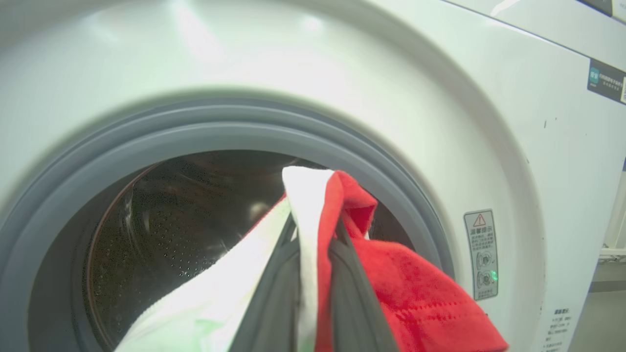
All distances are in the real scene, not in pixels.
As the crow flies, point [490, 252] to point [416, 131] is 12.2 cm.
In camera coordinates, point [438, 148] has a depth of 17.9 cm.
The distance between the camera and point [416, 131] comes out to 17.6 cm.
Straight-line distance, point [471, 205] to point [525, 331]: 13.8 cm.
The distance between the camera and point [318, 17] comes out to 15.4 cm.
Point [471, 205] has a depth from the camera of 18.8 cm.
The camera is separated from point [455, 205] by 18.8 cm.
